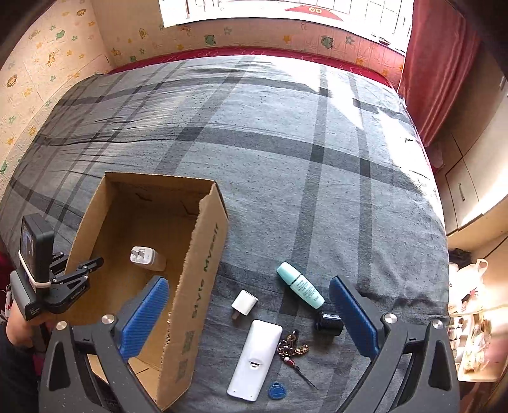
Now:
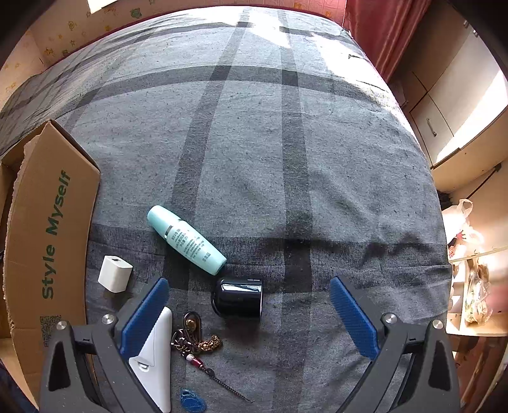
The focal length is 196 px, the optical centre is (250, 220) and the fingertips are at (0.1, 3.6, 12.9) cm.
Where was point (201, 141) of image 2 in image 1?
[310, 218]
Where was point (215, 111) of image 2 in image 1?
[317, 194]
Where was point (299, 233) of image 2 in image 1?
[362, 289]
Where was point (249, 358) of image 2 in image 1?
[322, 359]
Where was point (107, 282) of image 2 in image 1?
[243, 308]
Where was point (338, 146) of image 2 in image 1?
[390, 233]
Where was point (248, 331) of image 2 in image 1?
[326, 343]
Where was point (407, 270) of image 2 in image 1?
[417, 316]
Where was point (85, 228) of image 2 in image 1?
[217, 265]
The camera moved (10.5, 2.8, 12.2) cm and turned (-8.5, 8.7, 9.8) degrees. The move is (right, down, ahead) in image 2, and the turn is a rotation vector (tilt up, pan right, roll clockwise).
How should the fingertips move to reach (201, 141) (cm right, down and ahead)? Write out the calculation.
In image 1: (310, 218)
Lens distortion: too large to triangulate
Estimated depth ≈ 21.4 cm
Right of the camera ≈ -5.9 cm
Down from the camera ≈ -9.4 cm
From the fingertips = (right, down, depth) - fingertips = (-5.9, -9.4, 21.4) - (0.1, 3.6, 12.9) = (-6.0, -13.0, 8.5) cm
Would closing now pinch that exact spot? no
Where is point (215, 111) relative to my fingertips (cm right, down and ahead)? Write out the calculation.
In image 1: (317, 194)
Lens distortion: too large to triangulate
Estimated depth ≈ 22.9 cm
Right of the camera ≈ -4.7 cm
Down from the camera ≈ -14.5 cm
From the fingertips = (right, down, depth) - fingertips = (-4.7, -14.5, 22.9) - (0.1, 3.6, 12.9) = (-4.8, -18.1, 10.0) cm
Would closing now pinch that exact spot? no
